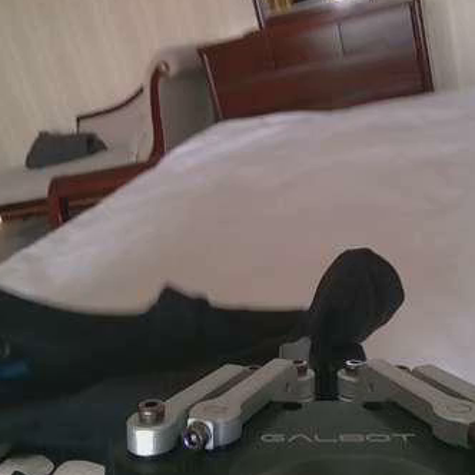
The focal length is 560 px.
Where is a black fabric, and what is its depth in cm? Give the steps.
Position in the image: (55, 148)
Edges: (29, 152), (99, 138)
Size in pixels = √((99 − 29)² + (152 − 138)²) = 71 px
True size ≈ 44.4 cm
Depth = focal length × true size ÷ size in pixels = 560 × 44.4 ÷ 71 = 350.2 cm
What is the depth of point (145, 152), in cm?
295.4
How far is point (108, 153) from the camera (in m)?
3.40
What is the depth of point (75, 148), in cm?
350.1
